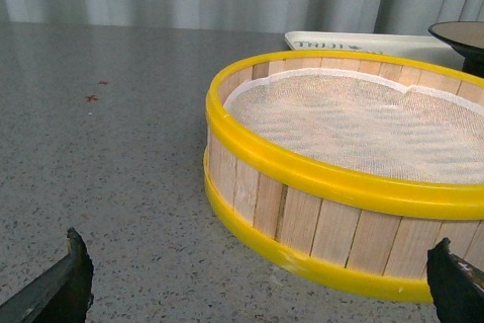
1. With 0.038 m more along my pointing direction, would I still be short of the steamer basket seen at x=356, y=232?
Yes.
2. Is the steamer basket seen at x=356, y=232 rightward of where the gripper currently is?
Yes.
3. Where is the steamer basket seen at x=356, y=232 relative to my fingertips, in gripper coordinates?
Right by 0.054 m / down by 0.046 m / forward by 0.071 m.
